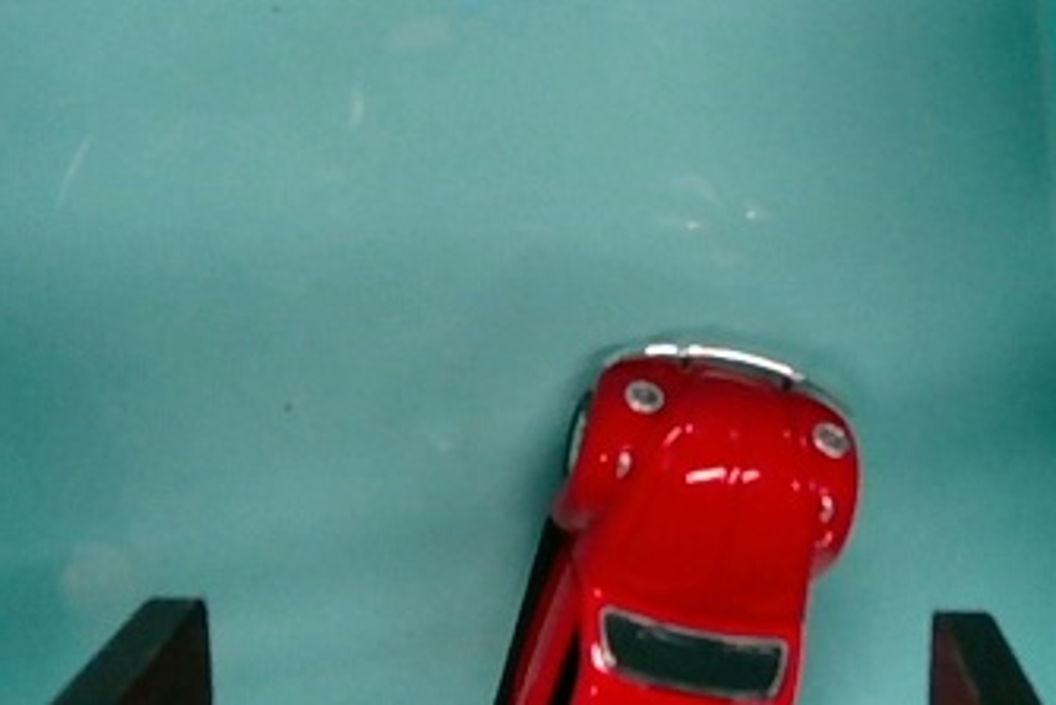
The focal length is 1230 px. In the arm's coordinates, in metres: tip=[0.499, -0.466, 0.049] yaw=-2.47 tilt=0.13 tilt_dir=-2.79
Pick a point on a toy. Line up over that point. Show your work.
Toy: pixel (675, 640)
Where the gripper would land: (568, 535)
Offset right in the picture ≈ 0.015 m
Offset up in the picture ≈ -0.012 m
Picture right, in the arm's axes = (cos(yaw), sin(yaw)) = (cos(-2.47), sin(-2.47)) = (-0.783, -0.622)
Picture up, in the arm's axes = (-sin(yaw), cos(yaw)) = (0.622, -0.783)
Move = offset right × picture right + offset up × picture up = 0.015 × (-0.783, -0.622) + (-0.012) × (0.622, -0.783) = (-0.019, 0.000) m
Target = tip + move = (0.499, -0.466) + (-0.019, 0.000) = (0.480, -0.466) m
Distance to move = √((-0.019)² + 0.000²) = 0.019 m
Already lined up (within 0.02 m)? 0.019 < 0.02, so yes
